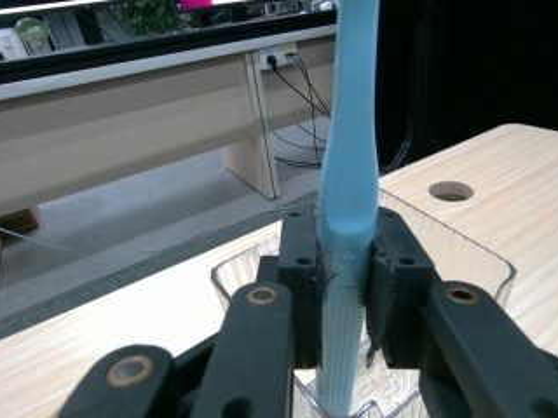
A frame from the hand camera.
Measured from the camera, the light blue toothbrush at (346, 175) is 0.080 metres away.
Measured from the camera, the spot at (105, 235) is 1.822 metres away.
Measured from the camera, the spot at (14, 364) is 0.304 metres away.
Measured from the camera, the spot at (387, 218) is 0.096 metres away.
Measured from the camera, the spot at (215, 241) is 1.665 metres away.
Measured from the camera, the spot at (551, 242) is 0.325 metres away.
